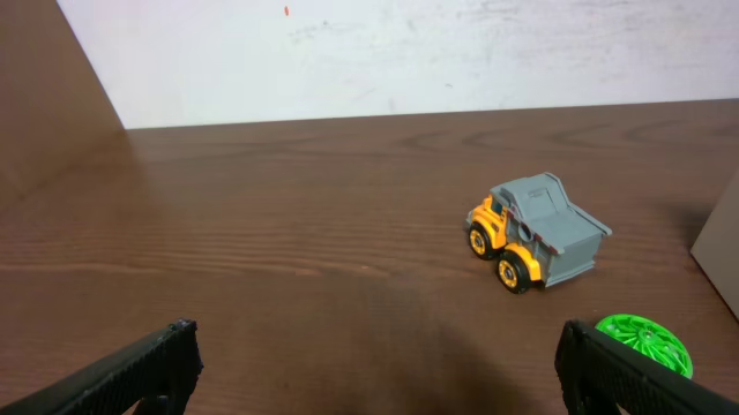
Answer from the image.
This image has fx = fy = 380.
> The truck's position minus the fingertip position, in camera axes x right, y down, z forward, units of m: what is it?
(0.116, -0.016, 0.172)
> Along the camera's axes (x right, y down, z forward), how many m is the green disc from the gripper's fingertips in x, in y, and in z? Make each value positive if it lies on that axis's positive side of the fingertips.
(0.168, 0.045, 0.138)
